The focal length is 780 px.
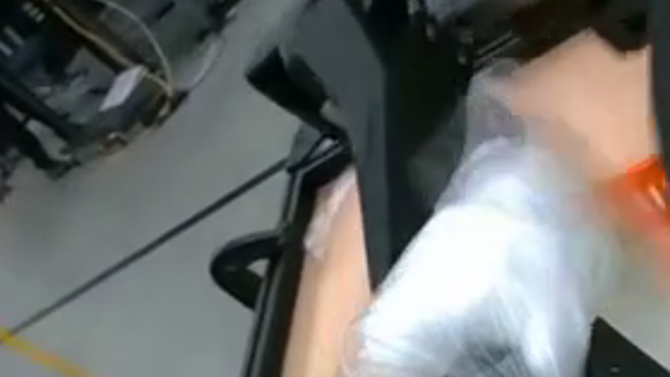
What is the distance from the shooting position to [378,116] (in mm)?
163

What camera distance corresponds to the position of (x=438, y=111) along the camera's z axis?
0.558 feet

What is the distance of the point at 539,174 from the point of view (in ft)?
0.378

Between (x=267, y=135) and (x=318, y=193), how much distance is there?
8.612ft

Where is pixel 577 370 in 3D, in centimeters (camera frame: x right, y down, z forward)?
(2.8, 2.1, 8.7)

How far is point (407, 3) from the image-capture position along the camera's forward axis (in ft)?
0.596

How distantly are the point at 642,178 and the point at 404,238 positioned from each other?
22.9 cm

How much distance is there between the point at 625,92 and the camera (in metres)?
0.465

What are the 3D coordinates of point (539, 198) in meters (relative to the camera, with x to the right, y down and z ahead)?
(0.030, 0.001, 0.111)

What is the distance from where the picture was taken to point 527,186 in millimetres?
113

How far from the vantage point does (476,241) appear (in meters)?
0.103

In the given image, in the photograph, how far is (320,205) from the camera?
643 mm

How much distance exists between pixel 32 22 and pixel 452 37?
475.3 cm

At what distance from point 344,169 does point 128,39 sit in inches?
166.84

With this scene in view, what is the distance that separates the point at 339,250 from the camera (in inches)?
23.01

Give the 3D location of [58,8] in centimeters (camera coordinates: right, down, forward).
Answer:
(-144.9, -96.8, 455.3)

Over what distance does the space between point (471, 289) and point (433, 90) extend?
85mm
